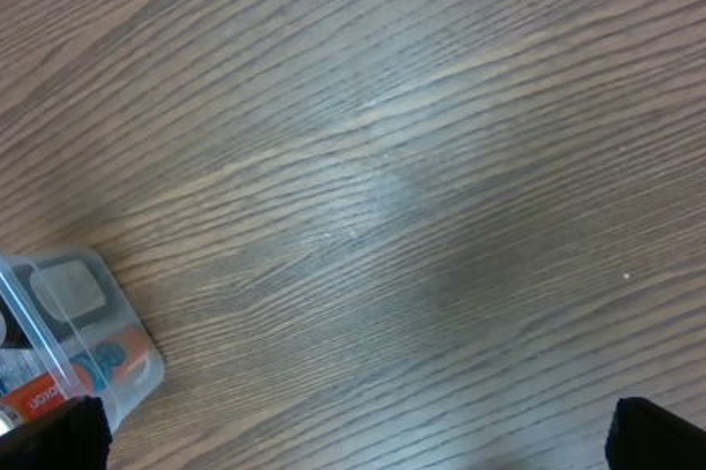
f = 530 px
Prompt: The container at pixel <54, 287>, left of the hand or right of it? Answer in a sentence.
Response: The side of the gripper that the container at pixel <54, 287> is on is the left.

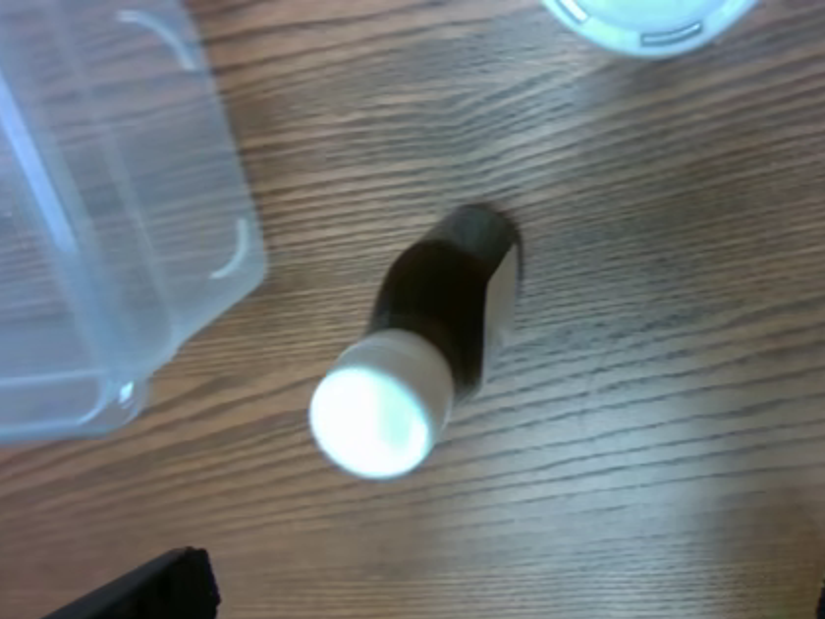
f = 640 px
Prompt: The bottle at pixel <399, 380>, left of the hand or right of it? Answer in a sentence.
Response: The side of the gripper that the bottle at pixel <399, 380> is on is the left.

